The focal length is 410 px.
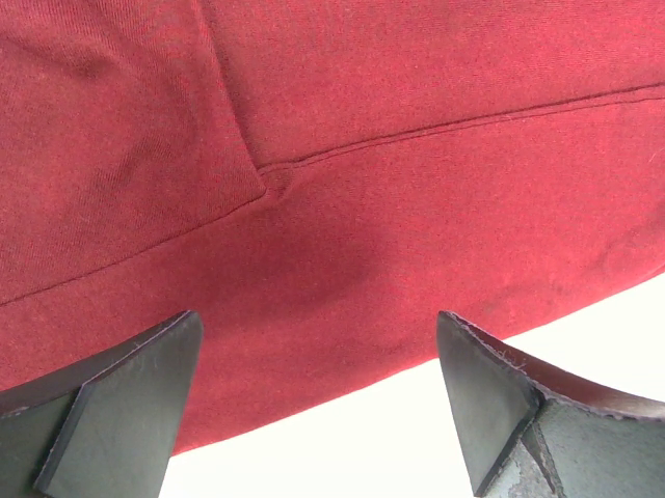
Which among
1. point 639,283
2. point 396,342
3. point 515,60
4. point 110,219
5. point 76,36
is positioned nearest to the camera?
point 76,36

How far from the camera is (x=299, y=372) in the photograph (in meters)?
0.20

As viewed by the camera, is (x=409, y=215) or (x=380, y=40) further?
(x=409, y=215)

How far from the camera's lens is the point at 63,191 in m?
0.14

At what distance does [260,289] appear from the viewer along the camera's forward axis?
0.17m

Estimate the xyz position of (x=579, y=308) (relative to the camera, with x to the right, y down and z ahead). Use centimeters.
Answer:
(14.1, 3.3, 23.5)

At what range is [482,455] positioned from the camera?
4.00 inches

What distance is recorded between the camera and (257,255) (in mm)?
168

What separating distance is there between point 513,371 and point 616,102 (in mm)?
168

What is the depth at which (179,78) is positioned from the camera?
5.37 inches

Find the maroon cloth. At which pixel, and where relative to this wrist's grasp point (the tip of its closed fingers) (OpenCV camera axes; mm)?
[416,197], offset (42, -48, 30)

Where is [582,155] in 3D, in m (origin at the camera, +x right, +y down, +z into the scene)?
(0.118, -0.047, 0.195)

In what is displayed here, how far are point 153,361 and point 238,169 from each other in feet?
0.25

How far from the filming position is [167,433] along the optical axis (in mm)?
117

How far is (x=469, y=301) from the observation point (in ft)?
0.69

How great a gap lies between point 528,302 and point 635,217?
7.5 cm

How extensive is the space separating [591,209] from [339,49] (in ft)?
0.51
